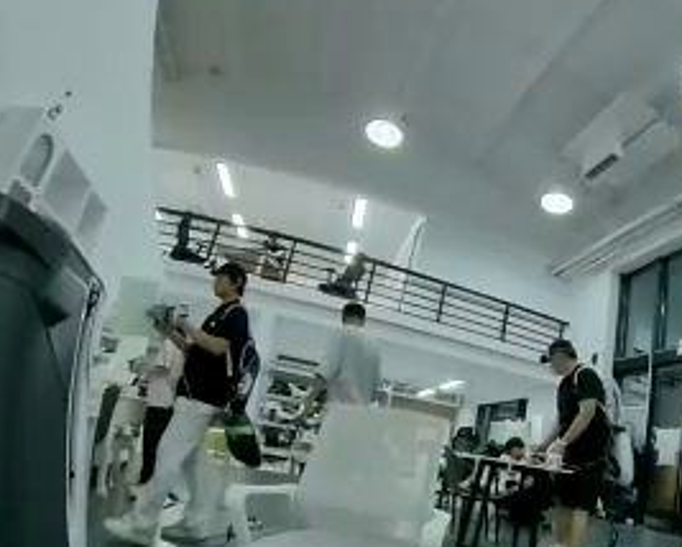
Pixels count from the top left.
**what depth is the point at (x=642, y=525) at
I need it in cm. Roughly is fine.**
about 332 cm

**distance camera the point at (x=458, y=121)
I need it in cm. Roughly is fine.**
about 598 cm

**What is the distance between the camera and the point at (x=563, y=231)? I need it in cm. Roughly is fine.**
about 659 cm

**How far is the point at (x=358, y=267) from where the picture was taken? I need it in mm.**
about 6836 mm

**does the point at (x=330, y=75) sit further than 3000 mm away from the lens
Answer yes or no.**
yes

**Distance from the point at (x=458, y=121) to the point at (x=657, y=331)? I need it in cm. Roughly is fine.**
about 453 cm

